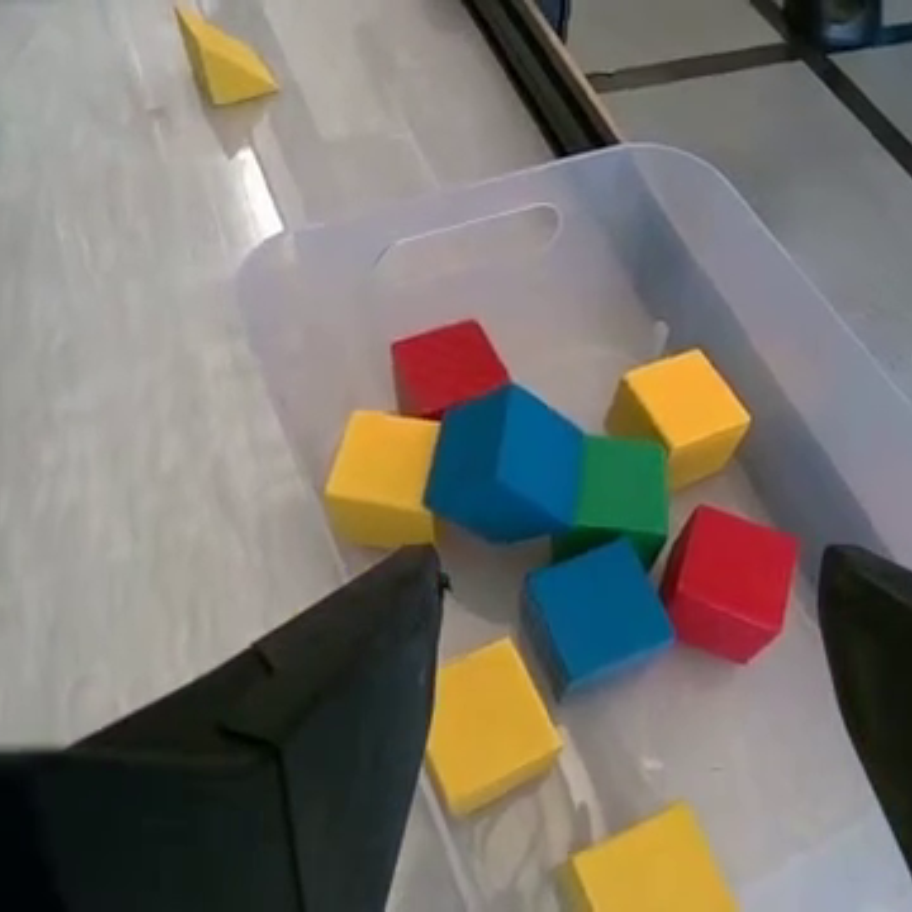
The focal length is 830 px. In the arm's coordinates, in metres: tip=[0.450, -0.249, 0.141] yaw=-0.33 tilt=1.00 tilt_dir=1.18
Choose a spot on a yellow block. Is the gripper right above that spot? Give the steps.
Yellow block: pixel (492, 735)
Spot straight below the gripper: (535, 831)
Error right in the image ≈ -0.013 m
Error up in the image ≈ 0.013 m
Image right, in the arm's axes = (cos(yaw), sin(yaw)) = (cos(-0.33), sin(-0.33)) = (0.946, -0.324)
Image up, in the arm's axes = (-sin(yaw), cos(yaw)) = (0.324, 0.946)
Move = error right * image right + error up * image up = -0.013 * (0.946, -0.324) + 0.013 * (0.324, 0.946) = (-0.008, 0.017) m
Target = tip + move = (0.450, -0.249) + (-0.008, 0.017) = (0.442, -0.232) m
Distance to move = sqrt((-0.008)^2 + 0.017^2) = 0.019 m
Lined up (within 0.02 m)? 0.019 < 0.02, so yes
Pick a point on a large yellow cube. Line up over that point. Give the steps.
Large yellow cube: pixel (381, 518)
Spot straight below the gripper: (535, 831)
Error right in the image ≈ -0.046 m
Error up in the image ≈ 0.074 m
Image right, in the arm's axes = (cos(yaw), sin(yaw)) = (cos(-0.33), sin(-0.33)) = (0.946, -0.324)
Image up, in the arm's axes = (-sin(yaw), cos(yaw)) = (0.324, 0.946)
Move = error right * image right + error up * image up = -0.046 * (0.946, -0.324) + 0.074 * (0.324, 0.946) = (-0.020, 0.085) m
Target = tip + move = (0.450, -0.249) + (-0.020, 0.085) = (0.430, -0.164) m
Distance to move = sqrt((-0.020)^2 + 0.085^2) = 0.087 m
Lined up before the move (within 0.02 m)? 0.087 >= 0.02, so no
